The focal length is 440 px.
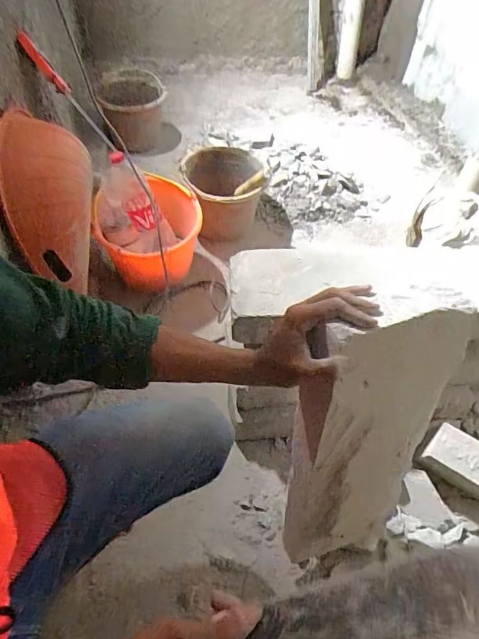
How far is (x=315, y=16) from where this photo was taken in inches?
73.40

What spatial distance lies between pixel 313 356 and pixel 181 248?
0.751m

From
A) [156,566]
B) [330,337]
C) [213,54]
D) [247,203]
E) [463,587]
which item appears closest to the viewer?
[463,587]

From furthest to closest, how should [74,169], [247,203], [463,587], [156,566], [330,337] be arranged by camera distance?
[247,203] → [74,169] → [156,566] → [330,337] → [463,587]

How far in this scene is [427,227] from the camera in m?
1.102

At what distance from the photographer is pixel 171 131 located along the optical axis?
176.3 cm

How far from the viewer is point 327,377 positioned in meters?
0.467

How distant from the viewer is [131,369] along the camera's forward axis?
1.682ft

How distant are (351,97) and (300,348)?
78.27 inches

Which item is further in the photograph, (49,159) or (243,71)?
(243,71)

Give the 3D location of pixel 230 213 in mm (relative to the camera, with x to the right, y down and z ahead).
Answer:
(-26, -302, 1244)

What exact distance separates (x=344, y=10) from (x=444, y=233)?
64.54 inches

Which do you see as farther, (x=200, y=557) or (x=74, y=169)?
(x=74, y=169)

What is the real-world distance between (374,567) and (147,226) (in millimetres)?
935

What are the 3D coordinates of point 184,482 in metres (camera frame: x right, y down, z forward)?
(-0.075, 0.222, 0.596)

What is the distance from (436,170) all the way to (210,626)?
70.30 inches

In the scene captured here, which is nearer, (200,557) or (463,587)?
(463,587)

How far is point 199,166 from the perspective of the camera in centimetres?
134.2

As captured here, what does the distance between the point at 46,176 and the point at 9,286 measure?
478 millimetres

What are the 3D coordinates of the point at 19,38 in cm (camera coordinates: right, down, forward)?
(-54.3, -69.2, 107.4)

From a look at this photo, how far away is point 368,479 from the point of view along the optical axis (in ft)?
2.080

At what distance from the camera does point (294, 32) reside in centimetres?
194.1

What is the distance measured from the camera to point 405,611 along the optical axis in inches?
12.27
